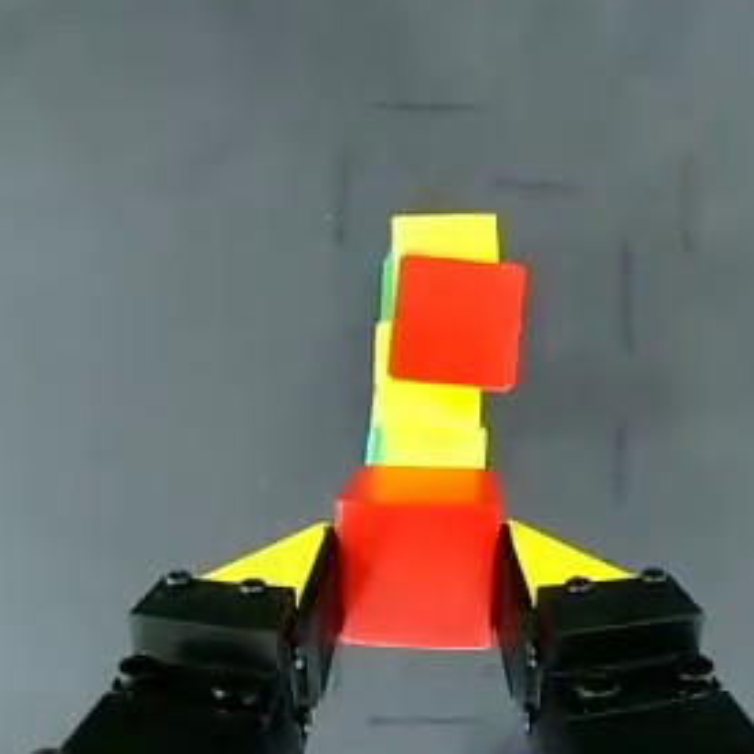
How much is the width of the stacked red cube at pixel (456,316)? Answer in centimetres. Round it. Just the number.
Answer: 3
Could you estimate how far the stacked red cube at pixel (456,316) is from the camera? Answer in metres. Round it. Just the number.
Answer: 0.13
